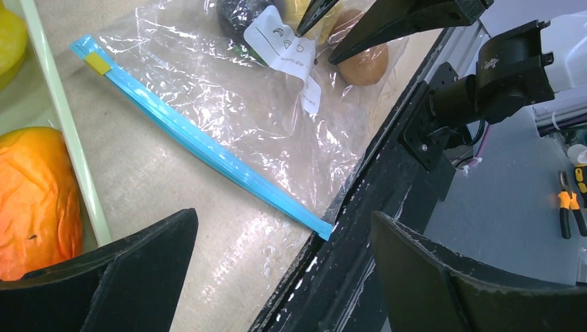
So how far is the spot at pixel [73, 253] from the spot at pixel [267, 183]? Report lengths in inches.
~5.5 inches
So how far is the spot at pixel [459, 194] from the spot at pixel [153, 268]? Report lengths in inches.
~17.4 inches
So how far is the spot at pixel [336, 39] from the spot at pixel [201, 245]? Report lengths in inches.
~9.8 inches
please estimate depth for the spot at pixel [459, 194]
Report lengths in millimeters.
Depth: 435 millimeters.
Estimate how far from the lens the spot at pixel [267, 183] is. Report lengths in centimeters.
It's 25.5 centimeters away.
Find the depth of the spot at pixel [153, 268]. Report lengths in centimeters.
Somewhere near 10.2 centimeters.
